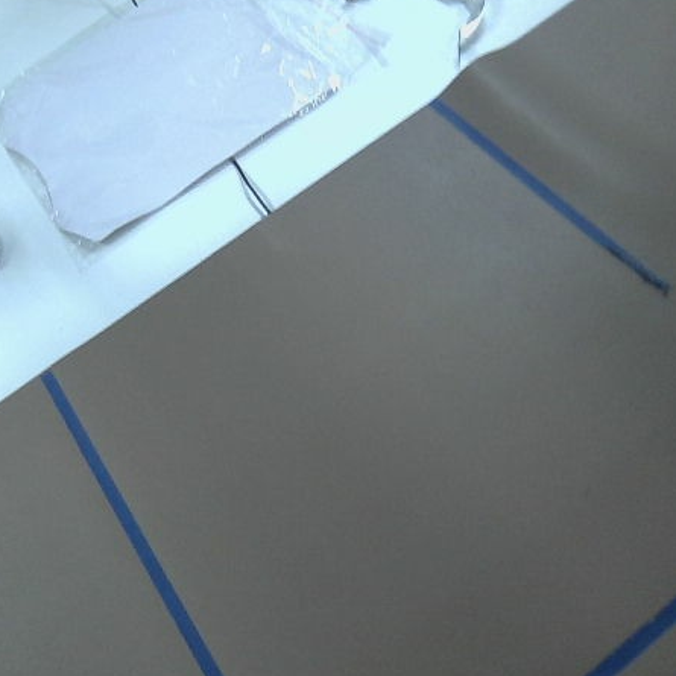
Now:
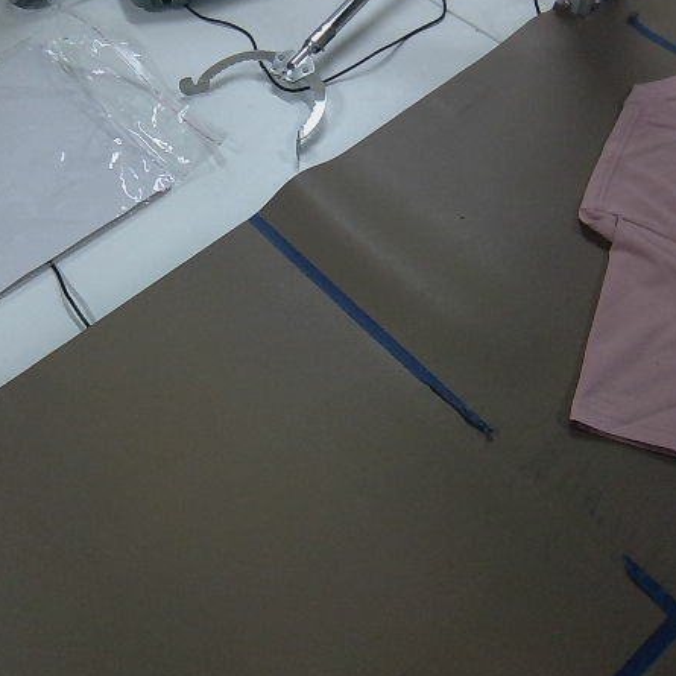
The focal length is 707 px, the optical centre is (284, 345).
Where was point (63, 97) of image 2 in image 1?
[233, 8]
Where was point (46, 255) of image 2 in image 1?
[227, 152]
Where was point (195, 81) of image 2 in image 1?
out of view
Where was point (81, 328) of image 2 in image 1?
[263, 215]
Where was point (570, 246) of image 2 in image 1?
out of view
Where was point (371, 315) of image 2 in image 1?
[549, 187]
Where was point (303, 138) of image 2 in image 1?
[463, 38]
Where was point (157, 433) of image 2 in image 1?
[354, 289]
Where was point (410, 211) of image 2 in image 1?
[585, 93]
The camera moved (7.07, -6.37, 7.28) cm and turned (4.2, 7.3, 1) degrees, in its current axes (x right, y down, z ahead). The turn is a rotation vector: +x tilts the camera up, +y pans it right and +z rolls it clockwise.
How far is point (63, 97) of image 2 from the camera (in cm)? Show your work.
Match in image 1: (233, 8)
Lens distortion: small
Without the rotation = (233, 8) rotated by (-4.2, -7.3, -1) degrees = (139, 66)
Disparity in x = 139 - 63 = 76 px
Pixels from centre = 139 - 284 = -145 px
Depth = (focal length × move right - pixels from centre × move ahead) / disparity = (707 × 7.07 - (-145) × 7.28) / 76 = (4998.49 - (-1055.6)) / 76 = 6054.09 / 76 = 79.7 cm
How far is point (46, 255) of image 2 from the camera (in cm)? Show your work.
Match in image 1: (227, 152)
Lens distortion: small
Without the rotation = (227, 152) rotated by (-4.2, -7.3, -1) degrees = (134, 205)
Disparity in x = 134 - 46 = 88 px
Pixels from centre = 134 - 284 = -150 px
Depth = (focal length × move right - pixels from centre × move ahead) / disparity = (707 × 7.07 - (-150) × 7.28) / 88 = (4998.49 - (-1092)) / 88 = 6090.49 / 88 = 69.2 cm
